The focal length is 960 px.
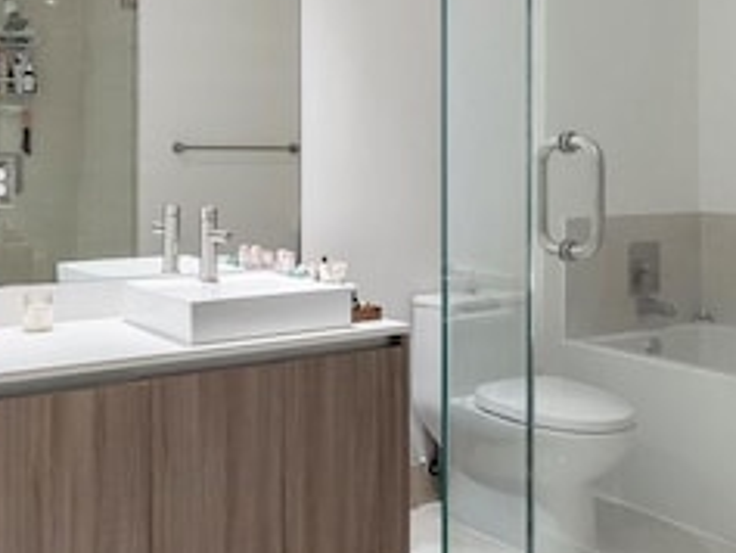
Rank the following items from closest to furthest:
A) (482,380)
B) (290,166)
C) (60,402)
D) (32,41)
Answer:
(482,380)
(60,402)
(32,41)
(290,166)

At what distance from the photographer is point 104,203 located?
9.22 ft

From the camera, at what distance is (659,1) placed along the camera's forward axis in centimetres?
158

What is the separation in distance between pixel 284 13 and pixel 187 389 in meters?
1.33

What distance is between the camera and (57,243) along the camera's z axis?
2731 mm

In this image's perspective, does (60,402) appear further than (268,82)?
No

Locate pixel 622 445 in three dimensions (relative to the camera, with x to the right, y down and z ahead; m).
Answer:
(0.41, 0.26, 1.60)

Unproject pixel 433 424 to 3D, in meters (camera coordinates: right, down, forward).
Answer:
(0.23, 0.50, 3.48)

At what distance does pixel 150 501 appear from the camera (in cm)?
239

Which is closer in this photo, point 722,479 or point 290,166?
point 722,479

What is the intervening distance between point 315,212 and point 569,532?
186 cm

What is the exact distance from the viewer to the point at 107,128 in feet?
9.24

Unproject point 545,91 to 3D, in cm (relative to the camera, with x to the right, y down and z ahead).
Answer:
(27, -29, 147)

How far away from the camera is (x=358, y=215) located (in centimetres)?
337

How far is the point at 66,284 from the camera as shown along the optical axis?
2.76 metres

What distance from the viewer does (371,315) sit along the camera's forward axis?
9.45 ft

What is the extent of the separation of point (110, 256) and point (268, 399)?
2.21 ft

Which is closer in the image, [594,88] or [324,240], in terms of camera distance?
[594,88]

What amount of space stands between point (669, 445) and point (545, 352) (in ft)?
1.08

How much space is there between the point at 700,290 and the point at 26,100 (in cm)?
190

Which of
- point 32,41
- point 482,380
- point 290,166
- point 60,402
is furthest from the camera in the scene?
point 290,166

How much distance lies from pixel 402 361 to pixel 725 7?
4.82 ft

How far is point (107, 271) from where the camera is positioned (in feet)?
9.24
